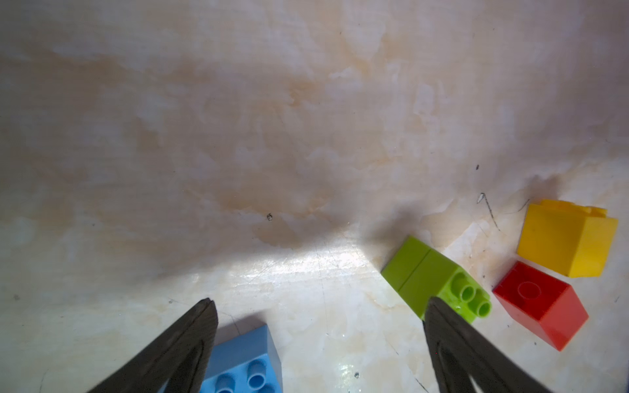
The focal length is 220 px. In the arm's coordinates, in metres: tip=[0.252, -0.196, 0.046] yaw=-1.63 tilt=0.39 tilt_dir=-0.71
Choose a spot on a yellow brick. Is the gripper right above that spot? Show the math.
Yellow brick: pixel (565, 238)
Going straight down, the gripper lands at: (302, 269)
Error right in the image ≈ 0.172 m
Error up in the image ≈ 0.010 m
Image right, in the arm's axes = (cos(yaw), sin(yaw)) = (cos(-1.63), sin(-1.63)) = (-0.059, -0.998)
Image up, in the arm's axes = (-sin(yaw), cos(yaw)) = (0.998, -0.059)
Move = error right × image right + error up × image up = 0.172 × (-0.059, -0.998) + 0.010 × (0.998, -0.059) = (0.000, -0.172) m
Goal = tip + move = (0.252, -0.196) + (0.000, -0.172) = (0.252, -0.368) m
Distance to move = √(0.000² + (-0.172)²) = 0.172 m
Lined up (within 0.02 m)? 0.172 ≥ 0.02, so no
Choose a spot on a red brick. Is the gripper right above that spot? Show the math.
Red brick: pixel (541, 306)
Going straight down, the gripper lands at: (302, 269)
Error right in the image ≈ 0.159 m
Error up in the image ≈ -0.034 m
Image right, in the arm's axes = (cos(yaw), sin(yaw)) = (cos(-1.63), sin(-1.63)) = (-0.059, -0.998)
Image up, in the arm's axes = (-sin(yaw), cos(yaw)) = (0.998, -0.059)
Move = error right × image right + error up × image up = 0.159 × (-0.059, -0.998) + (-0.034) × (0.998, -0.059) = (-0.043, -0.157) m
Goal = tip + move = (0.252, -0.196) + (-0.043, -0.157) = (0.209, -0.353) m
Distance to move = √((-0.043)² + (-0.157)²) = 0.163 m
Lined up (within 0.02 m)? 0.163 ≥ 0.02, so no
